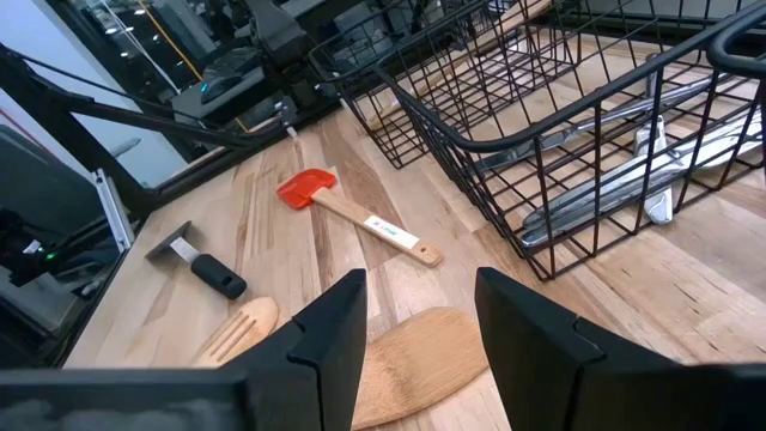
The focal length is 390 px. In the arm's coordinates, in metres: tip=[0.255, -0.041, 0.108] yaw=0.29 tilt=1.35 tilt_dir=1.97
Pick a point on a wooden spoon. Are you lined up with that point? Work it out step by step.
Wooden spoon: at (413, 359)
Where the gripper would land if lowered straight down: below the image
Gap right in the image ~ -0.056 m
Gap up in the image ~ 0.068 m
Image right, in the arm's axes = (cos(yaw), sin(yaw)) = (cos(0.29), sin(0.29)) = (0.958, 0.286)
Image up, in the arm's axes = (-sin(yaw), cos(yaw)) = (-0.286, 0.958)
Move = gap right * image right + gap up * image up = -0.056 * (0.958, 0.286) + 0.068 * (-0.286, 0.958) = (-0.073, 0.049) m
Goal = tip + move = (0.255, -0.041) + (-0.073, 0.049) = (0.182, 0.008) m
Length of the move = sqrt((-0.073)**2 + 0.049**2) = 0.088 m
Lined up (within 0.02 m)? 0.088 >= 0.02, so no
